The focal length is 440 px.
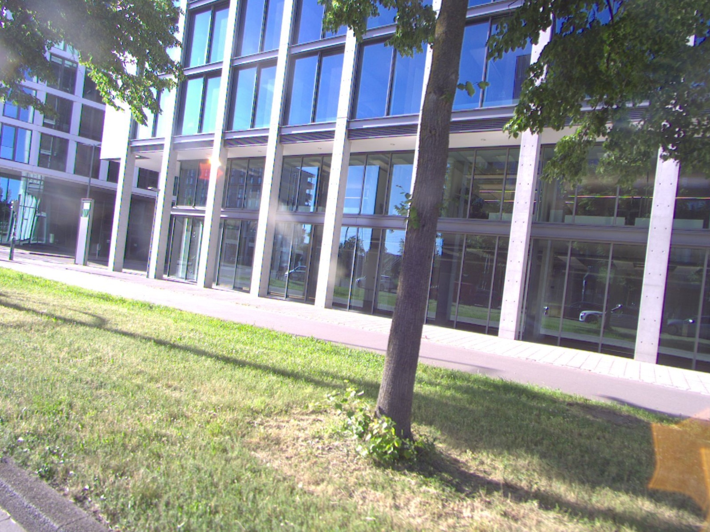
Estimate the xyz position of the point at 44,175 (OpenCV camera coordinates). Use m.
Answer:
(-27.50, -7.67, 40.90)

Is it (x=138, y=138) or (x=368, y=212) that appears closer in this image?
(x=368, y=212)

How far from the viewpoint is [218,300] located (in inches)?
666

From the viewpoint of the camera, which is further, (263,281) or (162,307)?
(263,281)

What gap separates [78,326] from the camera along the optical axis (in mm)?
7382

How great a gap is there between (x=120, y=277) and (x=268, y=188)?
9.35 m

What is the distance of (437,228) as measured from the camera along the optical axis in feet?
11.7

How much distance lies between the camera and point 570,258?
14391 mm

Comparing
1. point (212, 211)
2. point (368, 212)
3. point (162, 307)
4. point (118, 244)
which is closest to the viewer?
point (162, 307)

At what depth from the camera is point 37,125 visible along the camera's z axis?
40206 mm

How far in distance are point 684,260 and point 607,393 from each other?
782 cm

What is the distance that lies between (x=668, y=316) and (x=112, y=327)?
14532 millimetres

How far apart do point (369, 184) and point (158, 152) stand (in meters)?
13.1

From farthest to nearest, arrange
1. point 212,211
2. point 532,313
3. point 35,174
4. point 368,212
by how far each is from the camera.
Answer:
point 35,174, point 212,211, point 368,212, point 532,313

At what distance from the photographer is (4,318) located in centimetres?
758

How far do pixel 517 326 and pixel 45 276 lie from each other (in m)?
19.0

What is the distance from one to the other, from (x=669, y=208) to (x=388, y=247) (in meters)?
10.2

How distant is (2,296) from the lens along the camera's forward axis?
1035 centimetres

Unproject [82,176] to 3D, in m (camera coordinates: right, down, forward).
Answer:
(-25.45, -8.06, 42.91)

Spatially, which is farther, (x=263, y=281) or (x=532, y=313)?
(x=263, y=281)

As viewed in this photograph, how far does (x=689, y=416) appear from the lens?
6458 mm

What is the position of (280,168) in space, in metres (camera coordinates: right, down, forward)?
(-3.33, -4.21, 20.04)

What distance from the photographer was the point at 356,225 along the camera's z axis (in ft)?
63.1
